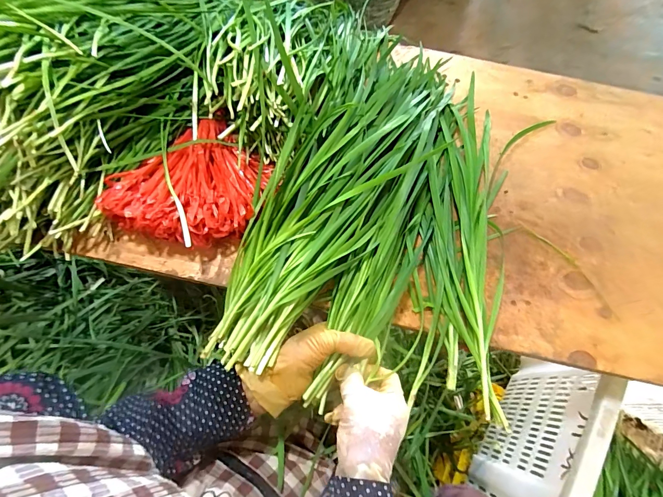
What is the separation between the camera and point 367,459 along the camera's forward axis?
28.3 cm

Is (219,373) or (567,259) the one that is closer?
(219,373)

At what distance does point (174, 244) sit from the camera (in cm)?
42.4

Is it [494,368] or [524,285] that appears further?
[494,368]

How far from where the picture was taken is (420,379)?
381 mm

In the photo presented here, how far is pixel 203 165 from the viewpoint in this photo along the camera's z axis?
428mm

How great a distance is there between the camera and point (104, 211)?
0.398 meters

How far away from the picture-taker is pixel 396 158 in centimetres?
44.1

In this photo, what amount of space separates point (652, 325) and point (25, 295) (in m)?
1.020

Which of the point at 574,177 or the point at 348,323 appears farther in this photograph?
the point at 574,177

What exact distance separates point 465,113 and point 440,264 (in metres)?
0.256

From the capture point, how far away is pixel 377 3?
138.5cm

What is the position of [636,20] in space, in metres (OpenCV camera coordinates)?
(1.446, -1.083, 1.630)

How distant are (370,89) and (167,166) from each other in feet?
0.969

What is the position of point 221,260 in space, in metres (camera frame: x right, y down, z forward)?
(-0.136, 0.015, 0.423)

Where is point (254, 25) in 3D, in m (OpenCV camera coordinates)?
(-0.100, -0.288, 0.443)

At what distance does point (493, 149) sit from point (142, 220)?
477mm

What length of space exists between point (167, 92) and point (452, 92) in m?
0.414

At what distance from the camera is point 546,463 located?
20.49 inches

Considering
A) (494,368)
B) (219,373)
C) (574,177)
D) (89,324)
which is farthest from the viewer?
(494,368)

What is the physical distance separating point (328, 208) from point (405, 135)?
162mm

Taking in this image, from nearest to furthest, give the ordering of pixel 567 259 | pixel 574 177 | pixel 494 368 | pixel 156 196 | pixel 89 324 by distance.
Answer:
pixel 156 196, pixel 567 259, pixel 574 177, pixel 89 324, pixel 494 368

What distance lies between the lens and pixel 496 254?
0.442 metres
